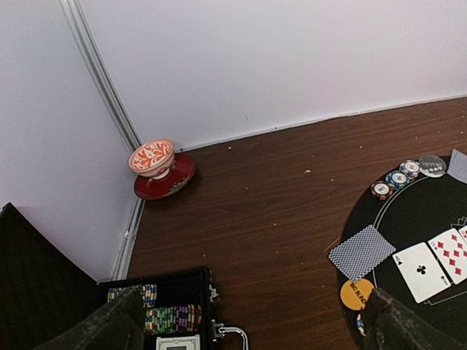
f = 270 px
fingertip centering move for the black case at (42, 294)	left: 29 cm, then down: 17 cm
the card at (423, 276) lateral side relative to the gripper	right
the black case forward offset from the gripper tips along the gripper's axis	10 cm
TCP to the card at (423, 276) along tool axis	15 cm
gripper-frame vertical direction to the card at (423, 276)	down
